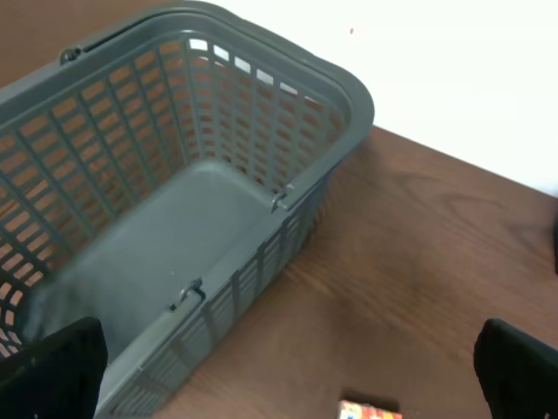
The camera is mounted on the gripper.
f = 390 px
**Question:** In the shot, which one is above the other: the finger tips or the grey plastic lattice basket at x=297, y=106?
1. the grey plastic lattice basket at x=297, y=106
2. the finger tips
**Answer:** 1

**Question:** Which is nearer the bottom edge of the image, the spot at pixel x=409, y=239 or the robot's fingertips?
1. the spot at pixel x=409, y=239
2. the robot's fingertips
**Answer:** 2

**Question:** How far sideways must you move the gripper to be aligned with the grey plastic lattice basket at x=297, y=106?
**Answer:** right by 11mm

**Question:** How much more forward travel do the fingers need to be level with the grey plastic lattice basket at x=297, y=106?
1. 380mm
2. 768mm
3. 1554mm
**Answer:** 1

